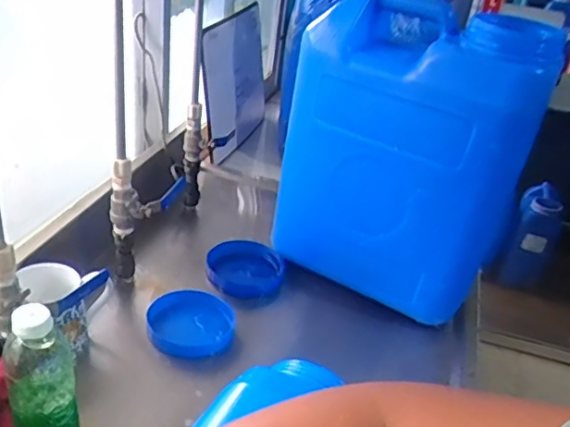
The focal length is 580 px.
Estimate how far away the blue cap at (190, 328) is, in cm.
78.2
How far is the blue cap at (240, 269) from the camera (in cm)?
90.8
